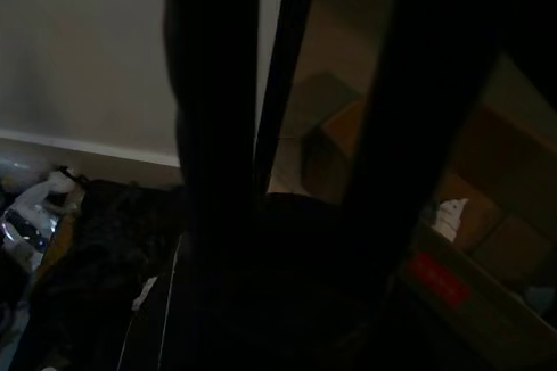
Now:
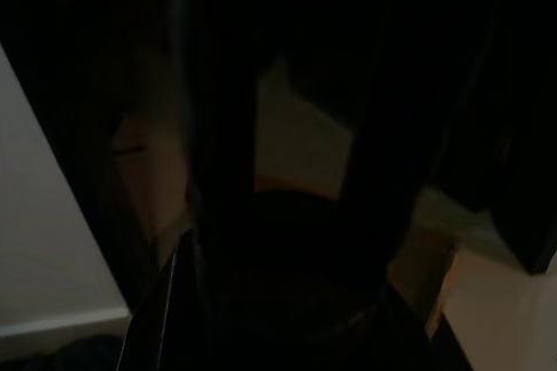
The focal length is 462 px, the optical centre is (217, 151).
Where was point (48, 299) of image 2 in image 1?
[172, 135]
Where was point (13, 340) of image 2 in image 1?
[117, 163]
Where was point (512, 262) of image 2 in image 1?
out of view
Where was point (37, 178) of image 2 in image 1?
out of view
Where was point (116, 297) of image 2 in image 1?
hidden
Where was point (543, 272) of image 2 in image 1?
out of view
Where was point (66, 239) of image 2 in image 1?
hidden
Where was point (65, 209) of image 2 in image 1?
hidden
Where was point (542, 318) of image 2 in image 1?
out of view
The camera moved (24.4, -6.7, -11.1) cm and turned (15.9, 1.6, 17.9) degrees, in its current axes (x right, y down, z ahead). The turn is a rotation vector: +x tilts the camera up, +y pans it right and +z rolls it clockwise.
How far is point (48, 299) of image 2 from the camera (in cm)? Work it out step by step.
Same point in image 1: (172, 135)
Lens distortion: small
With the camera's turn undone = (172, 135) rotated by (-15.9, -1.6, -17.9) degrees = (175, 281)
Disparity in x = 175 - 48 = 127 px
Pixels from centre = 175 - 217 = -42 px
Depth = (focal length * move right - pixels from centre * move ahead) / disparity = (462 * 24.4 - (-42) * (-11.1)) / 127 = (11272.8 - 466.2) / 127 = 10806.6 / 127 = 85.1 cm
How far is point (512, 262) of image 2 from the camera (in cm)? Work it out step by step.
Same point in image 1: out of view, so can't triangulate
Depth by eye ~ 93.6 cm
